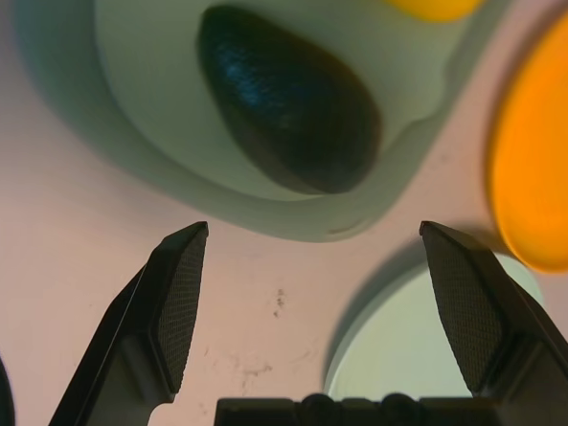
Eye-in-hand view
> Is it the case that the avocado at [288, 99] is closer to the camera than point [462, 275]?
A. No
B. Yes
A.
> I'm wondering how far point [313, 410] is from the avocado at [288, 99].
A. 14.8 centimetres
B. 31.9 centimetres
A.
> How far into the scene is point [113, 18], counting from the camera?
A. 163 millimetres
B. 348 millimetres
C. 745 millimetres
A.
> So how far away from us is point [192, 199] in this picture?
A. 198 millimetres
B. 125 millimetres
A.
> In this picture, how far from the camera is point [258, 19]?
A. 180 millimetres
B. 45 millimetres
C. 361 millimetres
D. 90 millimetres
A.
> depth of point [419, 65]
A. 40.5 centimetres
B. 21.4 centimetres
B.
